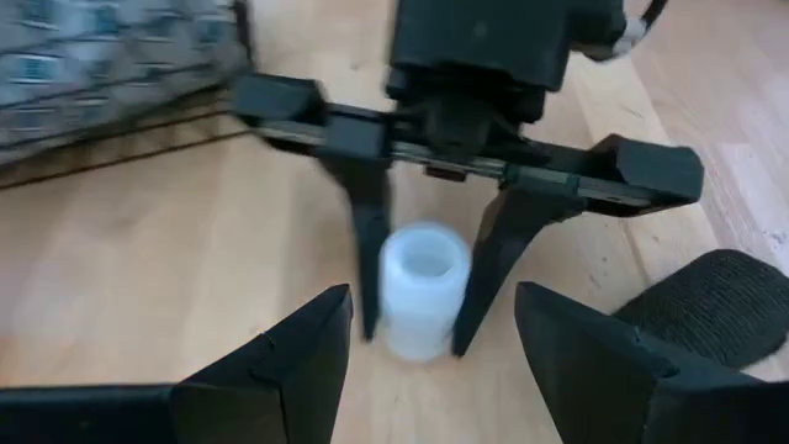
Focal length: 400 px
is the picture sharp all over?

no, it's fairly soft and blurry, especially towards the left side.

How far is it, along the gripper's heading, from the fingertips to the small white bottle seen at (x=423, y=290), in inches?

0.9 inches

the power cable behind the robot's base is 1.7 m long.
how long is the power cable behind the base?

it's 1.7 m long.

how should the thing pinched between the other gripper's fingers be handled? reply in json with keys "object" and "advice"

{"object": "small white cylindrical item", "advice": "grip it gently from both sides, keep it upright, and don't let go until it's supported"}

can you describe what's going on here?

a black robot gripper is holding a small white cylindrical object between its two fingers, over a light wooden surface. there's a dark wire rack or basket with something white and teal at the upper left, and a dark, rounded, fuzzy-looking thing on the right. the black jaws of the camera's own gripper show along the bottom.

